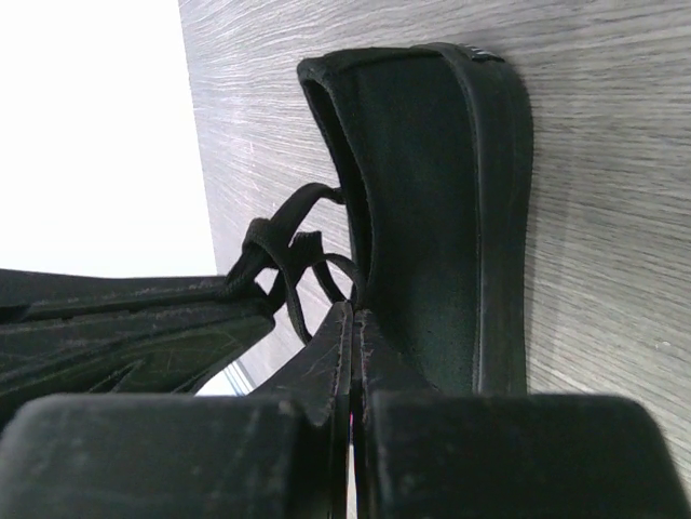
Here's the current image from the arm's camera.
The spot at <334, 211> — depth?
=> 32.3 cm
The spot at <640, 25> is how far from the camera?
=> 12.7 cm
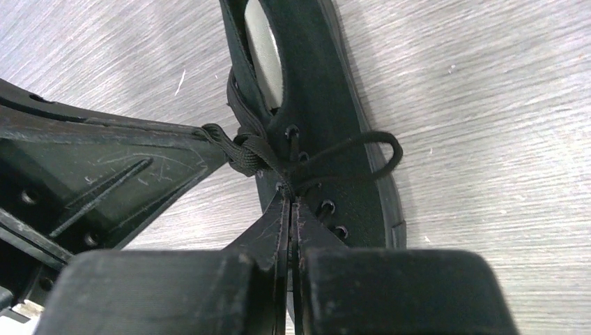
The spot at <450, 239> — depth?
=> 18.3 cm
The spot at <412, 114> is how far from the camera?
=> 18.4 cm
